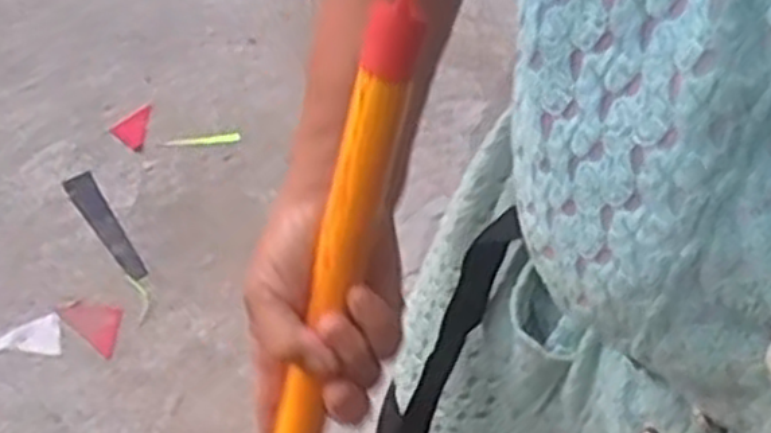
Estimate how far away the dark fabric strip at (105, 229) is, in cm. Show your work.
Edges: (74, 176), (135, 280)
Real size ≈ 16.5 cm
Size in pixels = √((135 − 74)² + (280 − 176)²) = 121 px
Focal length ≈ 1000 px
Distance = focal length × real size / size in pixels = 1000 × 16.5 / 121 = 136.4 cm
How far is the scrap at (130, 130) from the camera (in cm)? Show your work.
Edges: (150, 104), (119, 141)
Real size ≈ 7.0 cm
Size in pixels = √((150 − 119)² + (141 − 104)²) = 48 px
Distance = focal length × real size / size in pixels = 1000 × 7.0 / 48 = 145.8 cm
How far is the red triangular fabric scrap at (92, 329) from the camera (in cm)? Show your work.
Edges: (58, 308), (111, 356)
Real size ≈ 9.2 cm
Size in pixels = √((111 − 58)² + (356 − 308)²) = 72 px
Distance = focal length × real size / size in pixels = 1000 × 9.2 / 72 = 127.8 cm
